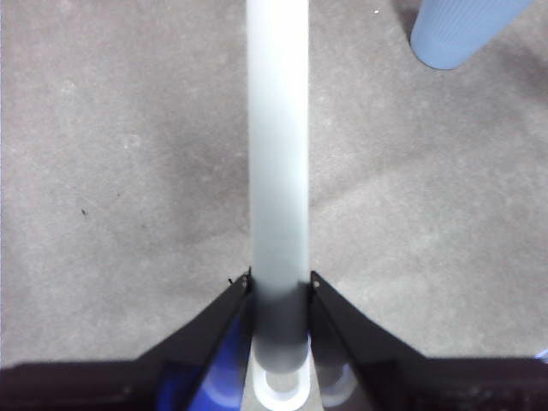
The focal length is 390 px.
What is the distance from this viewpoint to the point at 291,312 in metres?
0.117

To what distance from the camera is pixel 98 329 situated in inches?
10.91

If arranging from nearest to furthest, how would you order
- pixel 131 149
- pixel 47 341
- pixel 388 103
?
pixel 47 341 → pixel 131 149 → pixel 388 103

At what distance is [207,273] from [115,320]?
0.072 m

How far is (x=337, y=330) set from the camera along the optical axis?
0.297ft

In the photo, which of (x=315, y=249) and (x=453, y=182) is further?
(x=453, y=182)

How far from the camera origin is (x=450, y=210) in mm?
321

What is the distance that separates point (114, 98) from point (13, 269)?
15.4cm

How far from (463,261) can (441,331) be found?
0.192ft

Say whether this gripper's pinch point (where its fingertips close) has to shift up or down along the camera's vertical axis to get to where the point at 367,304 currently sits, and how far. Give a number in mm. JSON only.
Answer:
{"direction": "down", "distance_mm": 45}

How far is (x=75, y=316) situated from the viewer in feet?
0.913

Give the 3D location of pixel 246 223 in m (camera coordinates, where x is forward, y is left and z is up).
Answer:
(0.306, 0.027, -0.014)

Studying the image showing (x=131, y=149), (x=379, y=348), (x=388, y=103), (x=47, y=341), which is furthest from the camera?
(x=388, y=103)

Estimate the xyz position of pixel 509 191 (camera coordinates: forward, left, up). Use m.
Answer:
(0.329, -0.192, 0.012)

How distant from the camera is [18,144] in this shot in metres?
0.312

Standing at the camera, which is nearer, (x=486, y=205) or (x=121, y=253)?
(x=121, y=253)

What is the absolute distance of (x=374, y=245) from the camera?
1.012 feet

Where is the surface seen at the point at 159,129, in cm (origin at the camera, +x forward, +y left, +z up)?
(32.4, 10.0, 6.3)

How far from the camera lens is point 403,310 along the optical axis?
0.297 m

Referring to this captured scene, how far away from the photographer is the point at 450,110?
0.347 meters

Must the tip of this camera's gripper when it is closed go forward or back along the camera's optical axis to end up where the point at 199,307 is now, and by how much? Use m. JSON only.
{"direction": "forward", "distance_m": 0.163}

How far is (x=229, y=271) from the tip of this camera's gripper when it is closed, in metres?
0.177

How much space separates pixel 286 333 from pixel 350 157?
9.14 inches

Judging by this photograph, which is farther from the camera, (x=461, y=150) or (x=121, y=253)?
(x=461, y=150)

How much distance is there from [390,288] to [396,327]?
28 mm

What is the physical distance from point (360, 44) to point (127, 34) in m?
0.211

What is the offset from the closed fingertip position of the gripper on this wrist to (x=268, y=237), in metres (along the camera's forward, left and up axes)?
(-0.009, 0.005, 0.020)
